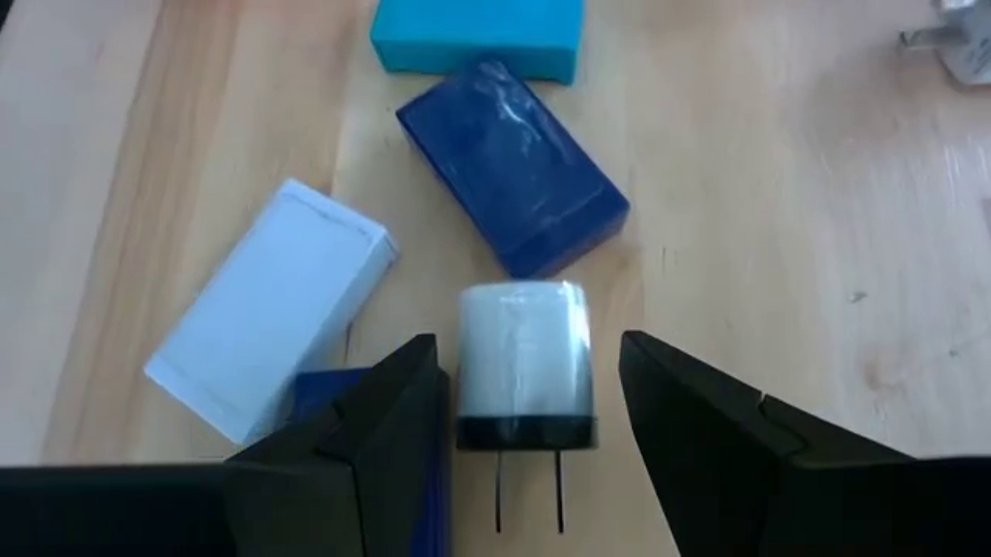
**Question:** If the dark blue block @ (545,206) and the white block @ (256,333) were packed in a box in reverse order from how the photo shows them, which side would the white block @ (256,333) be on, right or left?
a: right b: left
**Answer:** a

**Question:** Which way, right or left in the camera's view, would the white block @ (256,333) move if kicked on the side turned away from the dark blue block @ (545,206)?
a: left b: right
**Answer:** b

